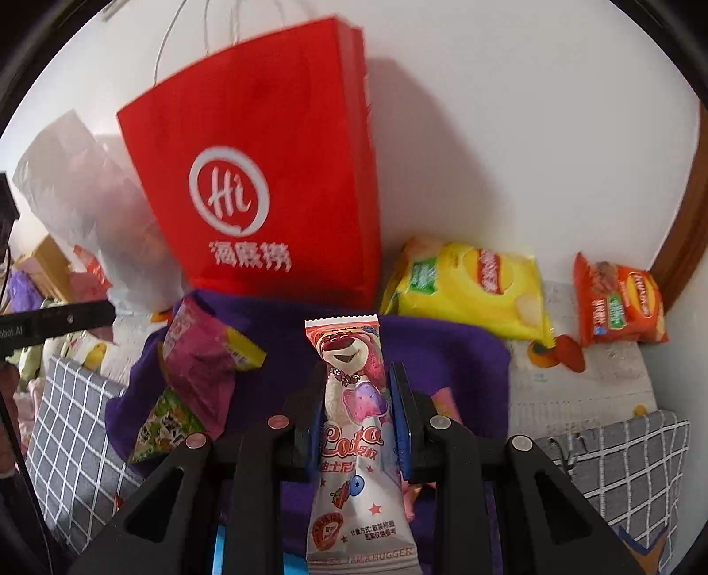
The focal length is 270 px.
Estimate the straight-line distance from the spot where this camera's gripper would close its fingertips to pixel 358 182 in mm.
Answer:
122

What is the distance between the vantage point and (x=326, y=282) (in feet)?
0.786

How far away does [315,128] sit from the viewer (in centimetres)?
14.1

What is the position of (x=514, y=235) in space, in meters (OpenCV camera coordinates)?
(0.188, -0.079, 0.287)

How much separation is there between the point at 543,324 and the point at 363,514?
0.867 ft

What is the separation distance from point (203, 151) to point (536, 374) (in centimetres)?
35.9

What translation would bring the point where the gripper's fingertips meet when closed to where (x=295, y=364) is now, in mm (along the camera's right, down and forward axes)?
(-61, 23, 118)

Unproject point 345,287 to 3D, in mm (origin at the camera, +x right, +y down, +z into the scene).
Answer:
(-12, -12, 240)

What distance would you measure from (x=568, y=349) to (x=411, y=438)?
27.9 cm

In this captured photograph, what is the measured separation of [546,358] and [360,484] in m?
0.261

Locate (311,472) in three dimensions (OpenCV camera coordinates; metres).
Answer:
(-0.014, 0.049, 0.066)

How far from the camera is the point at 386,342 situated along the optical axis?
0.807 feet

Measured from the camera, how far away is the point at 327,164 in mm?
159

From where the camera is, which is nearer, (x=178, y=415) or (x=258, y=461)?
(x=258, y=461)

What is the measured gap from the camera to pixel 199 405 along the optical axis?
18.6 centimetres

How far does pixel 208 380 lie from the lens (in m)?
0.199

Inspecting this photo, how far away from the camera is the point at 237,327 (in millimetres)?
280

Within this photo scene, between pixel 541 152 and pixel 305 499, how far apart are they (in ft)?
1.261

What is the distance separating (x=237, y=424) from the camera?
0.673 ft

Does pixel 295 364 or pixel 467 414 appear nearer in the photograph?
pixel 467 414

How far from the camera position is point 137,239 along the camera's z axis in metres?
0.246

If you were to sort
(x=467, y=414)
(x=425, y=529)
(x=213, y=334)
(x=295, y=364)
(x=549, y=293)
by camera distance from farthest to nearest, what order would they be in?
1. (x=549, y=293)
2. (x=295, y=364)
3. (x=213, y=334)
4. (x=467, y=414)
5. (x=425, y=529)

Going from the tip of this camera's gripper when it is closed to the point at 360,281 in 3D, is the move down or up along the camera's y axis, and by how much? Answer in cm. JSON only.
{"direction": "up", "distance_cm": 5.4}

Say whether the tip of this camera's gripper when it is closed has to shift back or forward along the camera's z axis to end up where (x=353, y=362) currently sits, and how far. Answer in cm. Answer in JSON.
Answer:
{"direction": "back", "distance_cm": 1.8}

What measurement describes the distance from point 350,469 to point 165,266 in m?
0.338

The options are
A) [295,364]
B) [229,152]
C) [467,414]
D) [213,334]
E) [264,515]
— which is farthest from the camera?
[295,364]

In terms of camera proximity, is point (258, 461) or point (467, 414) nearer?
point (258, 461)
